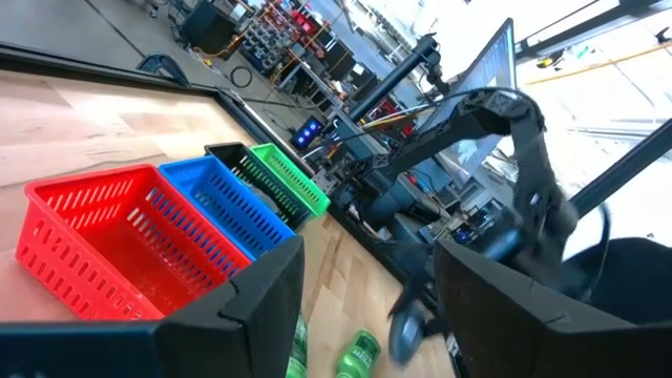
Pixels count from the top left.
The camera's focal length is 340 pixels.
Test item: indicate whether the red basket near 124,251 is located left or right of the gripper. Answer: left
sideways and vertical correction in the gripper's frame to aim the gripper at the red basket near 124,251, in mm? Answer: left by 202; down by 96
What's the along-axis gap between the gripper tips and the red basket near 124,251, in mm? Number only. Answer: 167
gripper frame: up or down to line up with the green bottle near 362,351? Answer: down
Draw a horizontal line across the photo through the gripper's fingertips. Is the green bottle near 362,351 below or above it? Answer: below
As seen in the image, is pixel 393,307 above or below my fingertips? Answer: below
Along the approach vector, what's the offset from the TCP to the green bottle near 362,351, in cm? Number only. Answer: 23.8
